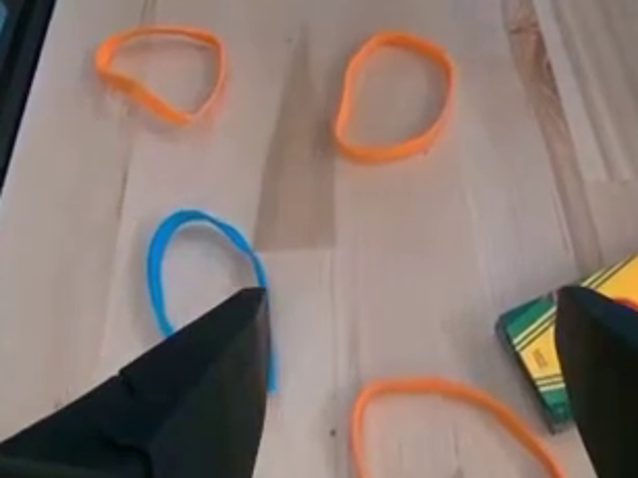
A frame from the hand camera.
From where the camera stands, is point (489, 177) or point (402, 395) closer?
=> point (402, 395)
Give the depth of point (533, 1) relative to the camera. [cm] Leave out the unit.
=> 29.6
Find the distance between point (148, 404) and the camera. [cm] Leave out the unit.
=> 6.9
Could you tell me how far apart point (402, 395) and point (3, 310) really are (cm)? Leave out the unit.
=> 14.5
How far is point (3, 310) from me, looking through this camera (cm)? Leave out the unit.
=> 25.0
